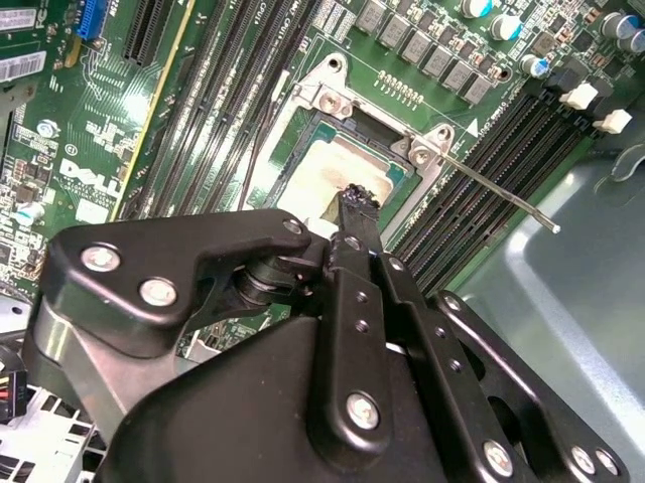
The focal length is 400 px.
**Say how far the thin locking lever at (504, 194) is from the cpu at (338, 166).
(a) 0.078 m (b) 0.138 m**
(a)

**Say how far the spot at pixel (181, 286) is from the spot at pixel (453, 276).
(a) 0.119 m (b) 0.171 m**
(b)

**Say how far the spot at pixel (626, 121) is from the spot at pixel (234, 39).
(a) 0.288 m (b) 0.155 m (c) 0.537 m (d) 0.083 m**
(b)

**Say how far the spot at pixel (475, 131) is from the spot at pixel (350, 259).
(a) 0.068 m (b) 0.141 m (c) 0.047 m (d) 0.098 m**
(d)

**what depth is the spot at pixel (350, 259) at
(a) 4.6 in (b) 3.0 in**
(a)

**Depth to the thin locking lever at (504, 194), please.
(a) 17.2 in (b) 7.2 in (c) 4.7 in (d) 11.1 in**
(b)

